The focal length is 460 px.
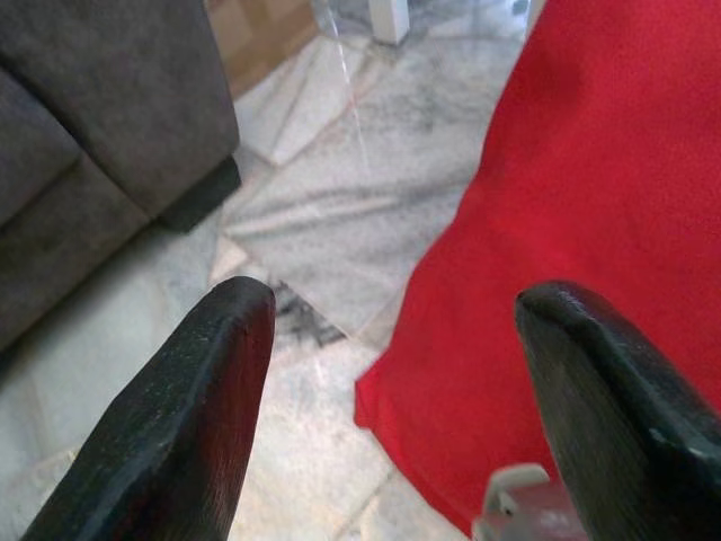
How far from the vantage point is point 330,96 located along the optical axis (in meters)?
0.795

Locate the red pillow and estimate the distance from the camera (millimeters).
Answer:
[562, 179], 263 millimeters

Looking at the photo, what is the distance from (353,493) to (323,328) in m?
0.198

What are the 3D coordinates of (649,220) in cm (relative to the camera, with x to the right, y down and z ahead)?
(14.7, -2.6, 23.5)

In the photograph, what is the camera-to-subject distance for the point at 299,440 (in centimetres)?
53.2

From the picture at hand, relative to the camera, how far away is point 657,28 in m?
0.211

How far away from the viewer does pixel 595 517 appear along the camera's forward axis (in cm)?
7.2

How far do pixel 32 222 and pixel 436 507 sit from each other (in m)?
0.528

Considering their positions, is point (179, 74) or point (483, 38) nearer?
point (179, 74)

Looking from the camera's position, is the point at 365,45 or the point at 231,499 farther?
the point at 365,45

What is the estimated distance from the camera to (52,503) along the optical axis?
0.053 meters

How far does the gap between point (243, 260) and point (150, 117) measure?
0.225m

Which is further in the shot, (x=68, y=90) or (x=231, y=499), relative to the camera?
(x=68, y=90)

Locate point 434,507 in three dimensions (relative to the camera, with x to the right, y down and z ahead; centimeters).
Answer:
(6.9, 23.8, 45.6)

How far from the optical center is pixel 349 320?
1.939ft

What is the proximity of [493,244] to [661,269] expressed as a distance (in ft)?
0.339

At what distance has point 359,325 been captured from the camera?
58.6 cm

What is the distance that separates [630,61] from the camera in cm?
22.2
